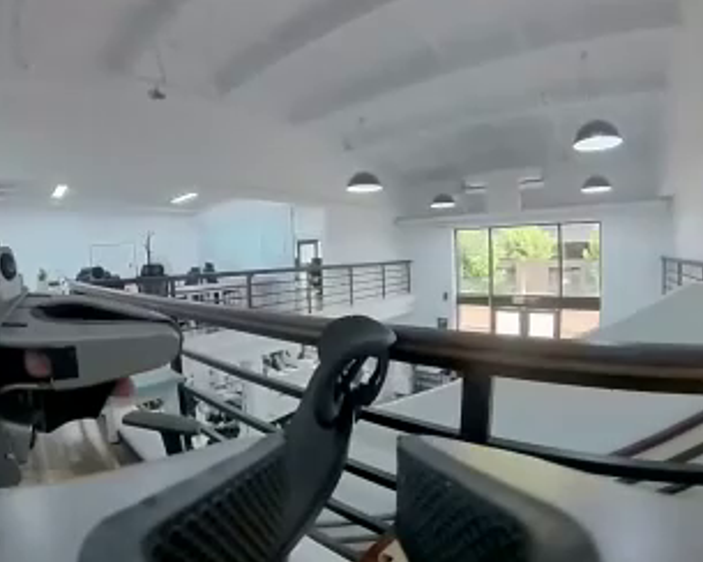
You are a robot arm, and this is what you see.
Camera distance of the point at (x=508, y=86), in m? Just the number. 4.239
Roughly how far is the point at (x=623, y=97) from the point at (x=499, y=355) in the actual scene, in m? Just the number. 5.442
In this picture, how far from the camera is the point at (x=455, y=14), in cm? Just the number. 302.1
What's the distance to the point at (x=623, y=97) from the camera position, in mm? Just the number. 3796
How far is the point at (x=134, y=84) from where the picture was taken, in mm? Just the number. 3645
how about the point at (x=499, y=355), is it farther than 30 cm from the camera Yes.
